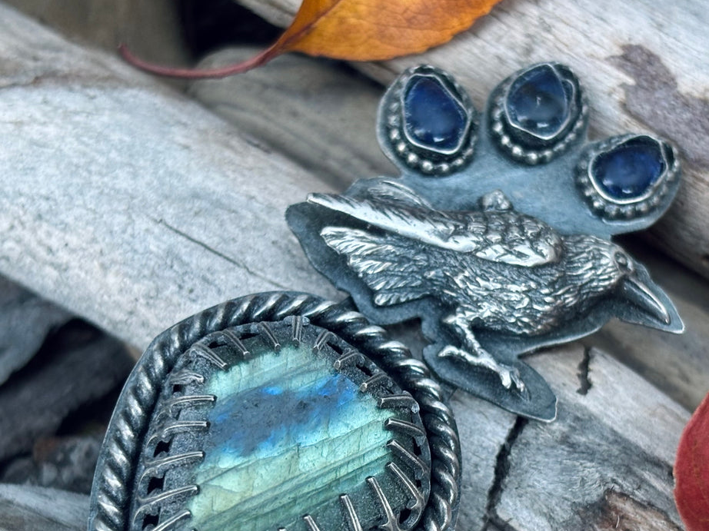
the labradorite stone at [284, 450] to the silver jewelry piece at [497, 226] straight line (metres): 0.041
the blue kyanite stone at [434, 115] vs the labradorite stone at [284, 450] depth delta (metres): 0.024
pixel [476, 489] range from camera (metres): 0.148
the silver jewelry piece at [497, 226] camera distance (metres): 0.151
pixel [444, 246] z-depth (metres): 0.149
pixel [212, 278] depth (from camera) (metres): 0.156
depth to pixel [184, 283] (metres): 0.156
